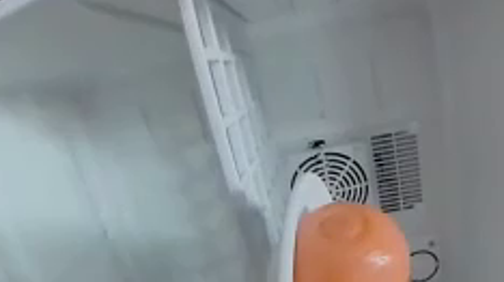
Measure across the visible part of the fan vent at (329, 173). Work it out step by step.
Real size ≈ 7.3 cm
Edges: (301, 163), (368, 187)
Size in pixels = √((368 − 301)² + (187 − 163)²) = 71 px
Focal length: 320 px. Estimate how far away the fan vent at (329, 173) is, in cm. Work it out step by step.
Distance = focal length × real size / size in pixels = 320 × 7.3 / 71 = 32.9 cm
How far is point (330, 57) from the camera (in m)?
0.30
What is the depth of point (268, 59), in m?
0.30
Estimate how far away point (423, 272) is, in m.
0.36
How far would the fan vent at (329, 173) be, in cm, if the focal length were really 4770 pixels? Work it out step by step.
Distance = focal length × real size / size in pixels = 4770 × 7.3 / 71 = 490.4 cm
